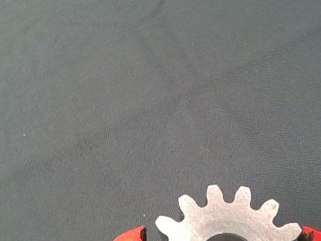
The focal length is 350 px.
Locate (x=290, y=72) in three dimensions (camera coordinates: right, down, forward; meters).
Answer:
(0.066, -0.025, 0.177)

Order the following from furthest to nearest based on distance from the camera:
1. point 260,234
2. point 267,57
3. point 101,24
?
point 101,24
point 267,57
point 260,234

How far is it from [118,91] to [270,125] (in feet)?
0.254

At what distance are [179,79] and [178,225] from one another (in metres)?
0.109

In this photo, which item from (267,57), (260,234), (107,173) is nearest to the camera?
(260,234)

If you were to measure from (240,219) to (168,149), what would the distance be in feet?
0.275

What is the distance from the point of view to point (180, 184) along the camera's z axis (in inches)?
6.15

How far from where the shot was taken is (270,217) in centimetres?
8.4

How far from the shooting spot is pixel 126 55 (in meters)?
0.193

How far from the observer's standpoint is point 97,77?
0.189 metres

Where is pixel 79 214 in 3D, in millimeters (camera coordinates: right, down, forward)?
(-36, 42, 155)

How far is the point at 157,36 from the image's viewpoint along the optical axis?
0.197 meters

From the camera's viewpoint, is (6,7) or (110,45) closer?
(110,45)

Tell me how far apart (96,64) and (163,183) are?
0.250 ft

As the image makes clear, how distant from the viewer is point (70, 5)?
0.708 ft

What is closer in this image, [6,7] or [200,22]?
[200,22]

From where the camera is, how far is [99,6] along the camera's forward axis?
0.698 ft

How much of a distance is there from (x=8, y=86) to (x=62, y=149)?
0.050 m

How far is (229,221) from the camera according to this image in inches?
3.28

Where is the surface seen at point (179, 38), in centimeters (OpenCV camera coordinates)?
(1.1, -4.4, 19.5)

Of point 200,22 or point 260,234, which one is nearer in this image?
point 260,234

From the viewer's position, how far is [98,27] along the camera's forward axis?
0.205 meters

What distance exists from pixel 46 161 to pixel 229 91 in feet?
0.309
